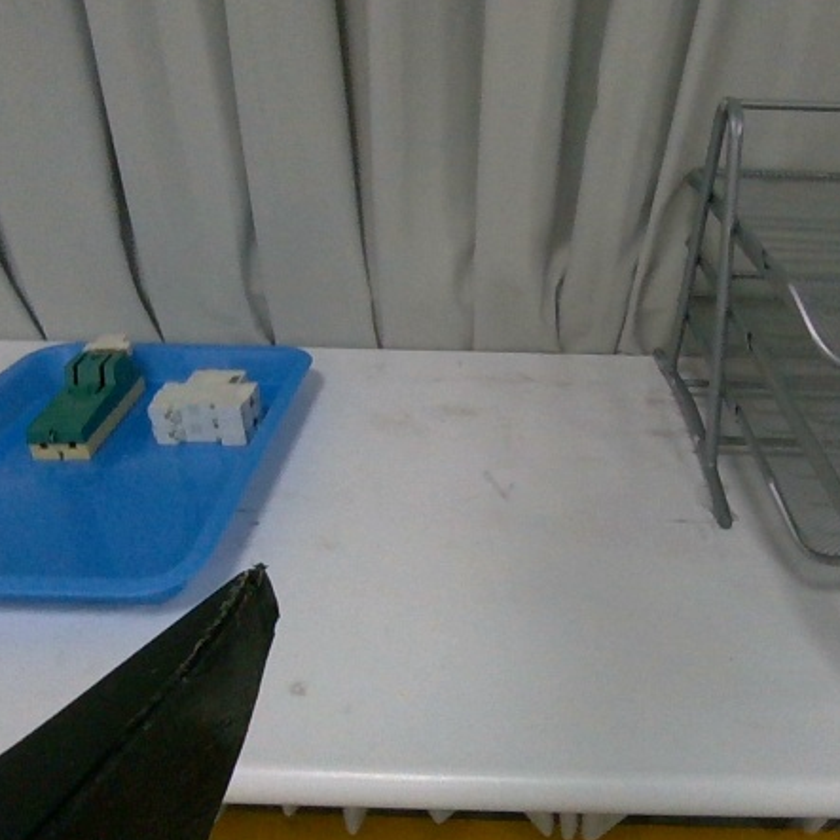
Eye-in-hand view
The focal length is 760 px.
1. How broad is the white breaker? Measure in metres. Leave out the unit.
0.086
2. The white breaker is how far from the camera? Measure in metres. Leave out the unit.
0.596
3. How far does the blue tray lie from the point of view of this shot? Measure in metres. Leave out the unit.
0.571
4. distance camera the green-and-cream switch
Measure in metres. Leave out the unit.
0.615
